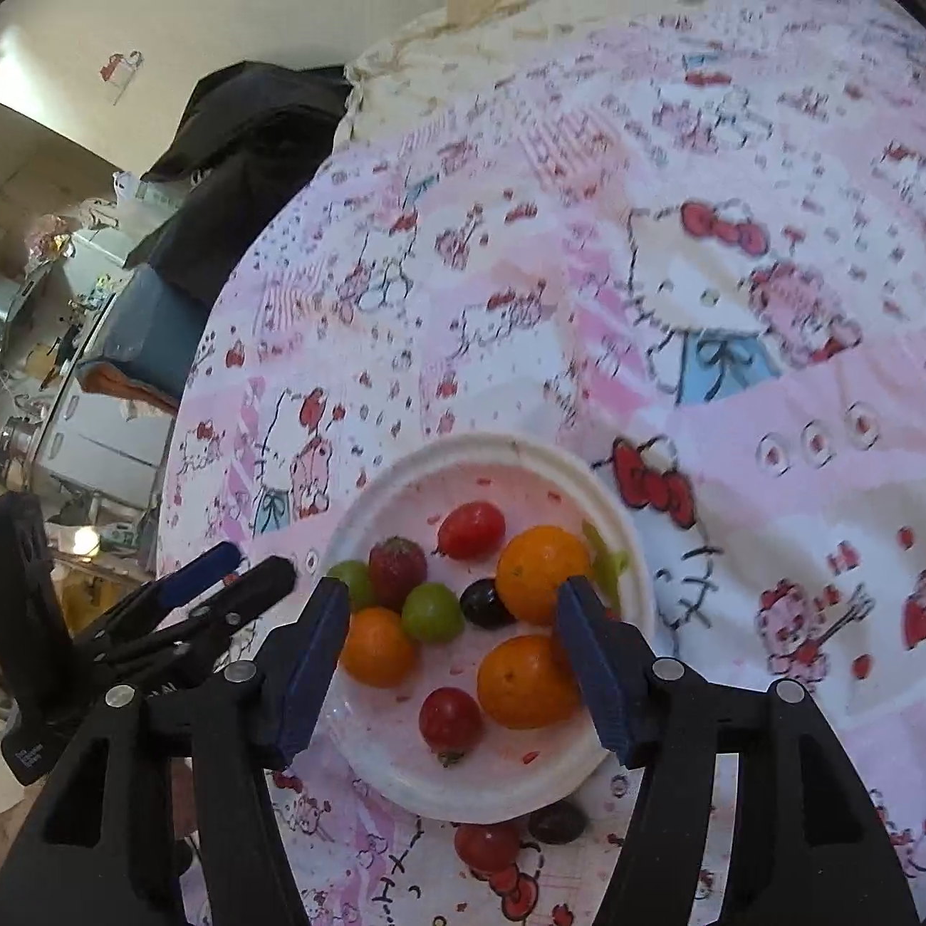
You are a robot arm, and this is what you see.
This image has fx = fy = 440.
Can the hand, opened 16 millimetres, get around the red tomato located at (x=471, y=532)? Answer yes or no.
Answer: No
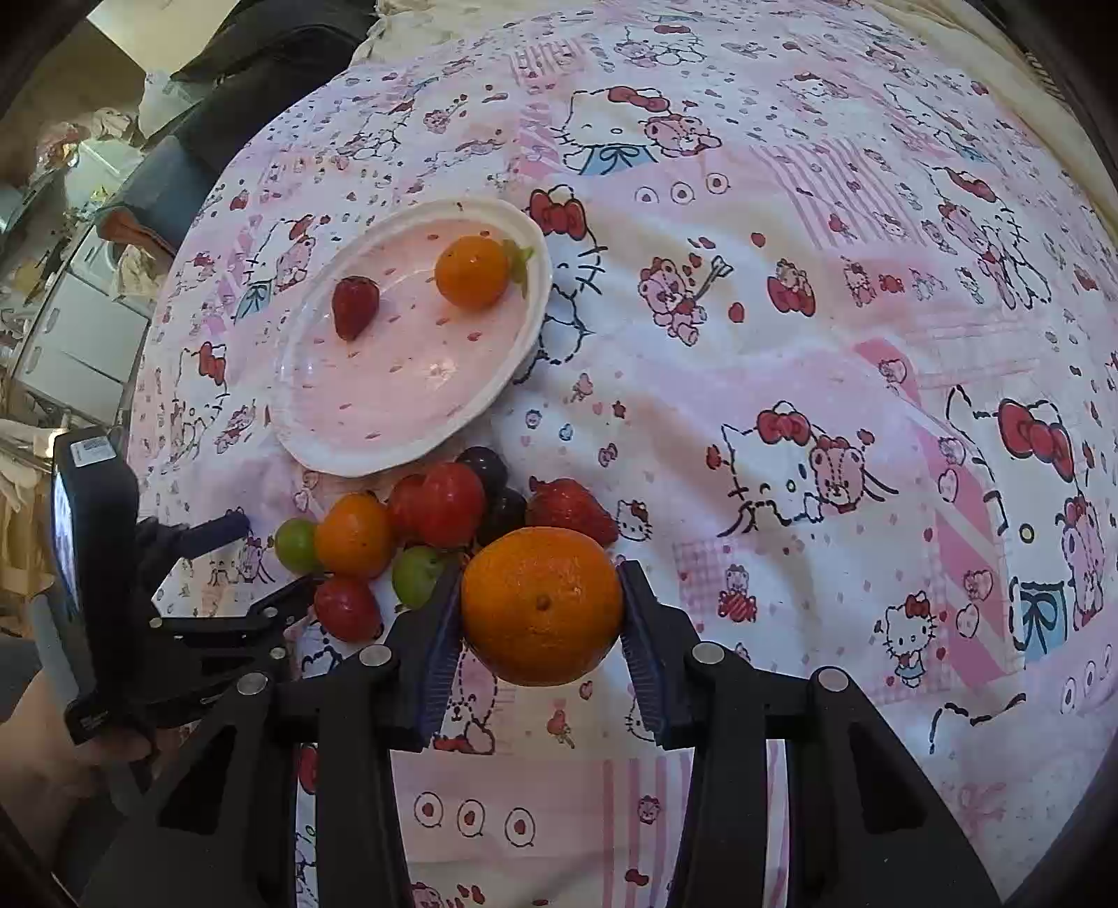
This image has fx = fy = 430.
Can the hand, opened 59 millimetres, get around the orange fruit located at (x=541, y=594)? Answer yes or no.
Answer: Yes
